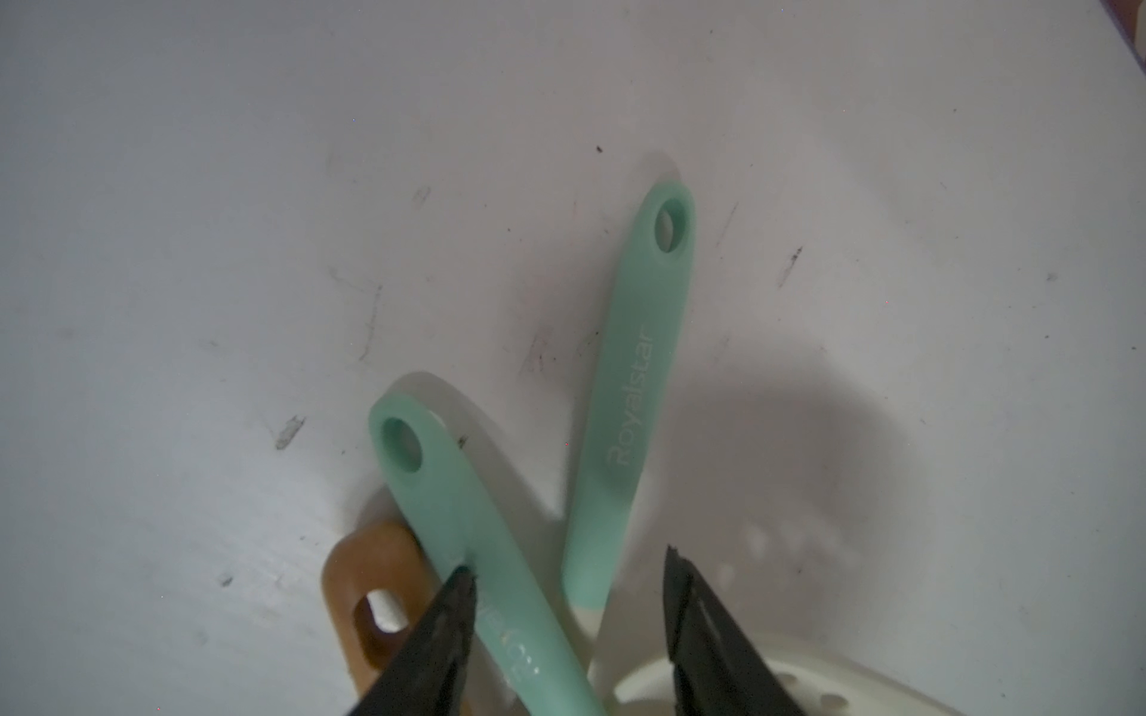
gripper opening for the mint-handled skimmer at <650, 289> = 1.9 centimeters
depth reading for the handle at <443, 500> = 9.8 centimeters
